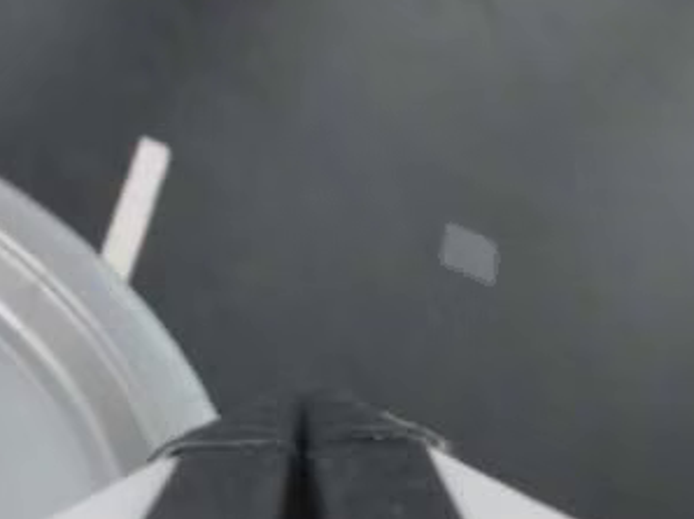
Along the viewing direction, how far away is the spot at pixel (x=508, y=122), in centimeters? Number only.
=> 53.1
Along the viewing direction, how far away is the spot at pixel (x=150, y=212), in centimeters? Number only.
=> 43.3
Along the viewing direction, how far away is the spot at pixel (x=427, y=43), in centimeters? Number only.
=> 53.9
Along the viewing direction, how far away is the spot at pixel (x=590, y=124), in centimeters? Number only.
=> 55.1
